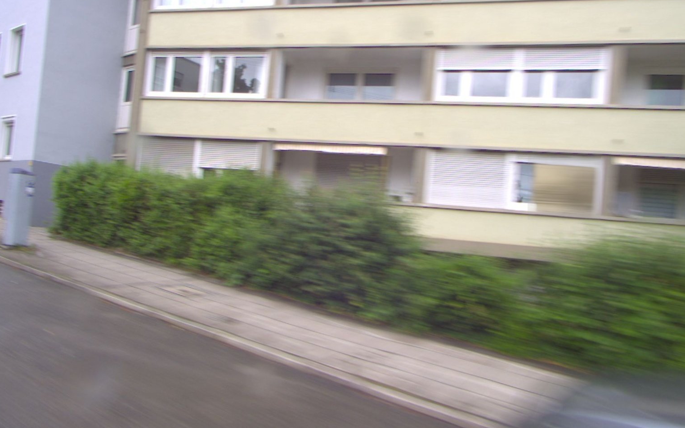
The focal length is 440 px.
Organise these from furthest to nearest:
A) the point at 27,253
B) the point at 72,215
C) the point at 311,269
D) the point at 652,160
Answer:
the point at 72,215 → the point at 652,160 → the point at 27,253 → the point at 311,269

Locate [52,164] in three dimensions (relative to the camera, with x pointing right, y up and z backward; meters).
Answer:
(-9.49, 1.54, -14.82)

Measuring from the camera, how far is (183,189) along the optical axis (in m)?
10.2

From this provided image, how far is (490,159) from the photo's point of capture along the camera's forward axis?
12.0 m

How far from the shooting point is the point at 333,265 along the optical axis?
7.62 metres

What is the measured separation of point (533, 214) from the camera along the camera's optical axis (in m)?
11.5

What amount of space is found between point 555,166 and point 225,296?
925 cm

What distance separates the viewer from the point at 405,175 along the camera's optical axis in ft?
45.6

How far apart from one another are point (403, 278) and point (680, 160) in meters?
8.58

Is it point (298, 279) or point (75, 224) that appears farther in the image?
point (75, 224)

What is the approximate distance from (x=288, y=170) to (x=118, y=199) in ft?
17.8

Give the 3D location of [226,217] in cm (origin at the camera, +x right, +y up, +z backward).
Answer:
(-246, -7, -942)

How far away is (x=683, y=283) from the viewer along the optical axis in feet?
16.7

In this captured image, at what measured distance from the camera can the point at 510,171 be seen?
1184 centimetres

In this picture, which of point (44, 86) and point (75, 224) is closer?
point (75, 224)

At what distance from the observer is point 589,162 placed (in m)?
11.4

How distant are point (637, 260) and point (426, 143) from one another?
7549 millimetres

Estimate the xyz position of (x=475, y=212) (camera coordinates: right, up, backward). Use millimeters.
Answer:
(3591, 31, -11921)

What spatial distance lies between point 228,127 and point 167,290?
7219mm

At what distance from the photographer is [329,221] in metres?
7.49

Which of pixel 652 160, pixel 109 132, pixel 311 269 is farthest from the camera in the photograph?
pixel 109 132

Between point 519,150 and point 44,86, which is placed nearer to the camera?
point 519,150

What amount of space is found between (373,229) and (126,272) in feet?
17.1
